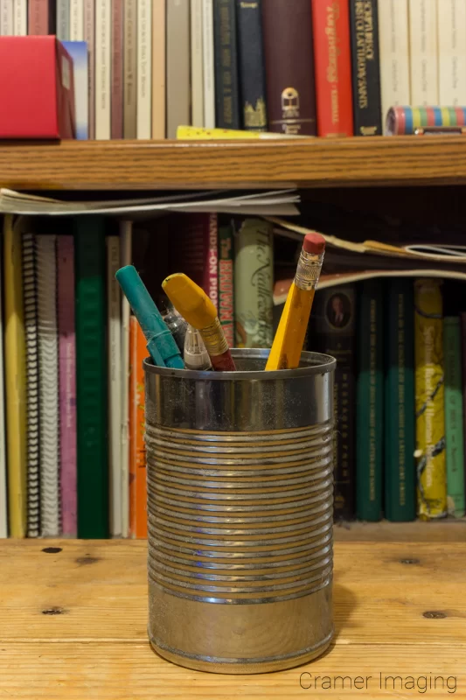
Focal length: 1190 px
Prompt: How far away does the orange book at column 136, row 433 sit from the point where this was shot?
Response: Around 1062 millimeters.

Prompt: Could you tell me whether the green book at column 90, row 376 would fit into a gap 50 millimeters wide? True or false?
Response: True.

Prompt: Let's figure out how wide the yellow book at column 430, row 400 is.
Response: Around 24 millimeters.

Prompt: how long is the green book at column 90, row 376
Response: Around 283 millimeters.

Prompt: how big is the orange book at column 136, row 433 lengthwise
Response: Around 199 millimeters.

